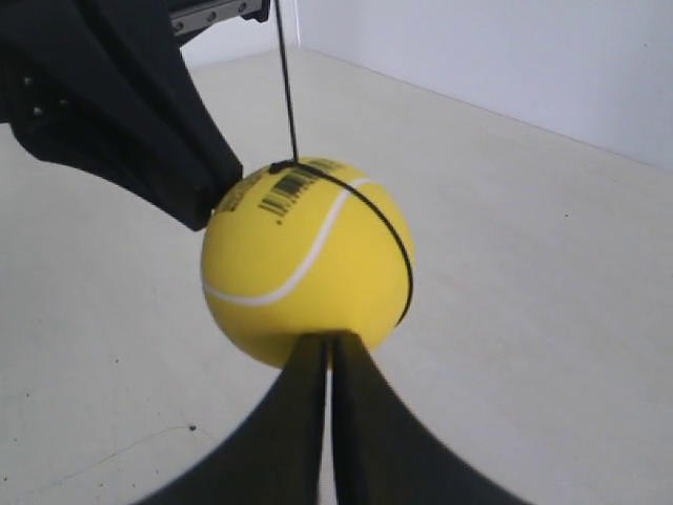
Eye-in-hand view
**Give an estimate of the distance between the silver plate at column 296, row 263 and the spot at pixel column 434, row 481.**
I can't tell, because I don't see any silver plate.

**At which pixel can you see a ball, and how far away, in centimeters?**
column 305, row 263, 10.9 centimeters

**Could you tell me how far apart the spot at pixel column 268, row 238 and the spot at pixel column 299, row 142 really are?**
Close to 51.3 centimeters.

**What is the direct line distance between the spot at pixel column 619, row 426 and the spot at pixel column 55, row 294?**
My estimate is 38.1 centimeters.

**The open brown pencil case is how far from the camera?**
This photo doesn't show any open brown pencil case.

